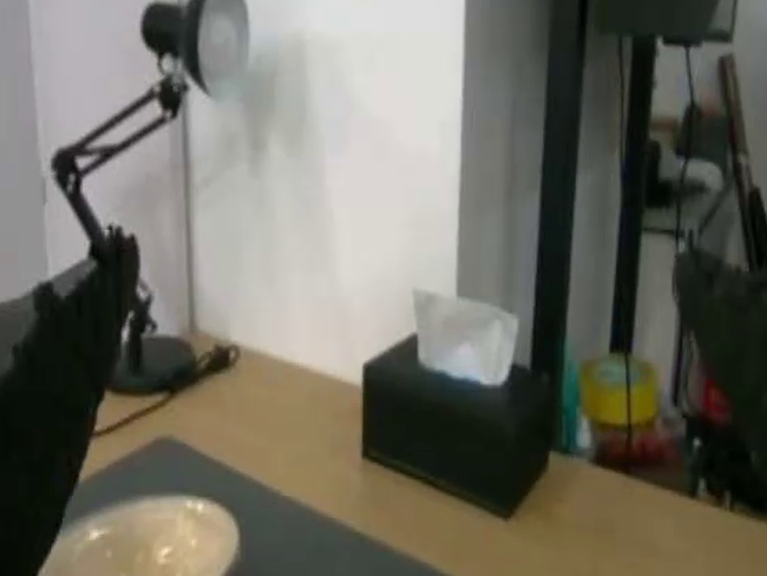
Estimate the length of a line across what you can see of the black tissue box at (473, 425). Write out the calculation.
Real span ≈ 22.9 cm
Edge pixels: (362, 377), (547, 457)
Span in pixels = √((547 - 362)² + (457 - 377)²) = 202 px
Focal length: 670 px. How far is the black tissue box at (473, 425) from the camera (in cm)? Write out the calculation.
Distance from the camera = focal length × real span / span in pixels = 670 × 22.9 / 202 = 76.0 cm
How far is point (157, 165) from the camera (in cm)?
118.0
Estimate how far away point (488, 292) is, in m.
0.993
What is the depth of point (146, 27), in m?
0.926
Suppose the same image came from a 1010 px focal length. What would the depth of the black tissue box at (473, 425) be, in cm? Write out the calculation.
Distance from the camera = focal length × real span / span in pixels = 1010 × 22.9 / 202 = 114.5 cm
